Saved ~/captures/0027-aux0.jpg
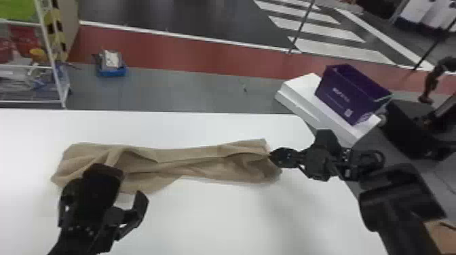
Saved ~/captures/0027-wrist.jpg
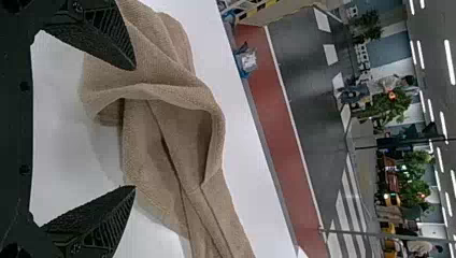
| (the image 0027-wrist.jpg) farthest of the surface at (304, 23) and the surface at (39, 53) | the surface at (304, 23) |
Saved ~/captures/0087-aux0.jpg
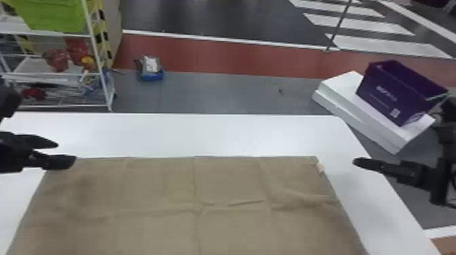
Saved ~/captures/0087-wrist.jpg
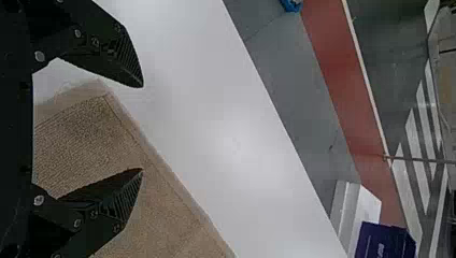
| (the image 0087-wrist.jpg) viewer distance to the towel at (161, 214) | 248mm |
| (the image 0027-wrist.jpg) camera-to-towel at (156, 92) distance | 210mm |
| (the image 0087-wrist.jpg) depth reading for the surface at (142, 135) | 236mm |
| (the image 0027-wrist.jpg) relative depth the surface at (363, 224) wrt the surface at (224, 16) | 4335mm |
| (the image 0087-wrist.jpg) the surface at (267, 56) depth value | 1571mm |
